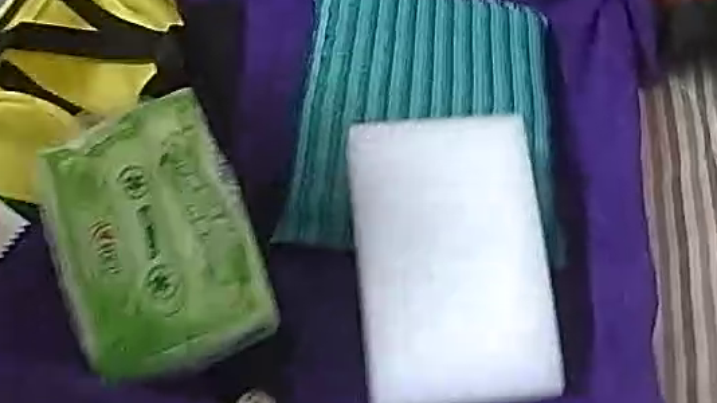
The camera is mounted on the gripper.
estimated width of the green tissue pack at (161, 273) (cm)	5.7
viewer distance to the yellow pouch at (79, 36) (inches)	11.0
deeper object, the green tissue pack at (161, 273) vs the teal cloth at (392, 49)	teal cloth
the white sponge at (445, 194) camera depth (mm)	222
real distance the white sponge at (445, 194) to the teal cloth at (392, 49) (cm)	8.7
